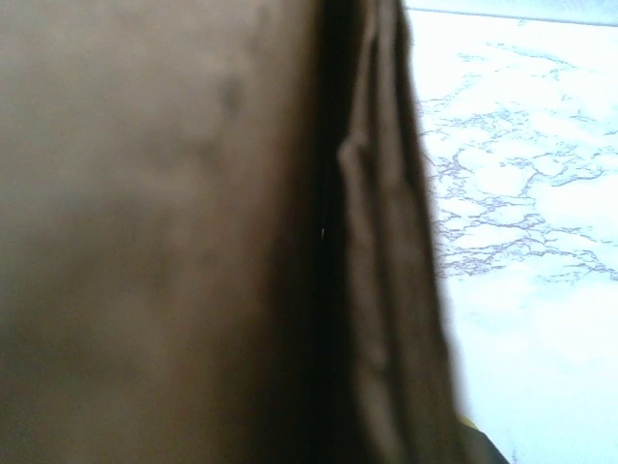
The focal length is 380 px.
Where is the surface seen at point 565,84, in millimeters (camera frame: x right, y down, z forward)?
(194, -114, 285)

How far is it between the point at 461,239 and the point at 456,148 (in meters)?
0.071

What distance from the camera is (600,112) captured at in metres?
0.268

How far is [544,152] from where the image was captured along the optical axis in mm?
245

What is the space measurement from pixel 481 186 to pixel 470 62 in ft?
0.428

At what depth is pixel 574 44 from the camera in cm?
31.6

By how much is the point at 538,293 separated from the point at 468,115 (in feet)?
0.439

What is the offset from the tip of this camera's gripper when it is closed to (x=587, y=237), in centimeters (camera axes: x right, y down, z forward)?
(15.4, -3.5, 11.6)

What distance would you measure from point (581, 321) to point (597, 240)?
0.054 metres

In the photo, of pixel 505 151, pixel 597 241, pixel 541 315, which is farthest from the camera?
pixel 505 151

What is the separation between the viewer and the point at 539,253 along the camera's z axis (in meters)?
0.202

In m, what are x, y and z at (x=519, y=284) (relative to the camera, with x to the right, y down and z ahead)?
(0.107, 0.025, 0.192)

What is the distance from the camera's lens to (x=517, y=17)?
0.342m

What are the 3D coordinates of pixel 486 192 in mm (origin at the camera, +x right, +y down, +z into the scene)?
(105, -25, 225)

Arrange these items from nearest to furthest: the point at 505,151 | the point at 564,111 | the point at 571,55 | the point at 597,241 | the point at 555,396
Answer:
the point at 555,396 < the point at 597,241 < the point at 505,151 < the point at 564,111 < the point at 571,55

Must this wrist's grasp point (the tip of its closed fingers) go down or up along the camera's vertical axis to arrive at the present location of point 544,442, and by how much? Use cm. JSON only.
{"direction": "down", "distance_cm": 4.8}

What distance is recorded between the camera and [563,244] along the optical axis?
20.6cm

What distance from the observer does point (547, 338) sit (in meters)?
0.177

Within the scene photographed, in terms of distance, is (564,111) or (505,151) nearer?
(505,151)

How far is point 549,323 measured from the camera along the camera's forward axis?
181 mm

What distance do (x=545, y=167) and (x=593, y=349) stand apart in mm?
116

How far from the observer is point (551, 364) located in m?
0.170

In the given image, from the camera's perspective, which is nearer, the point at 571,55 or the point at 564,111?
the point at 564,111

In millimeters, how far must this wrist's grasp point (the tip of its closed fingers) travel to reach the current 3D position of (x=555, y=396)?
131

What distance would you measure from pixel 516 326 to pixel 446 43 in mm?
242

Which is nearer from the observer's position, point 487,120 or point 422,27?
point 487,120
